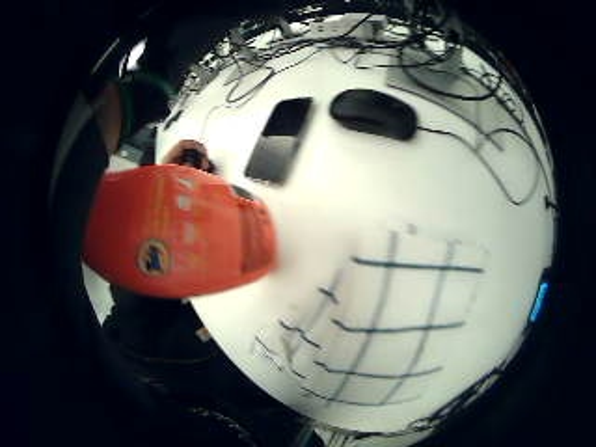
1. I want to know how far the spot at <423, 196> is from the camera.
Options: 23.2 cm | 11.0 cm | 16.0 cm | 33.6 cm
11.0 cm
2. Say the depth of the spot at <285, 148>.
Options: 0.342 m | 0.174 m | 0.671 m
0.174 m
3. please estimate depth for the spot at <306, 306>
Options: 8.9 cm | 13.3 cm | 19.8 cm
13.3 cm
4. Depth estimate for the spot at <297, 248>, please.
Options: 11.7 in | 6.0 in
6.0 in
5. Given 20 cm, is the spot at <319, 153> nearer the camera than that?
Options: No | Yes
Yes
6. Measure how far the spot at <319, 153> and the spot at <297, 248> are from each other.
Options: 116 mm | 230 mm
116 mm
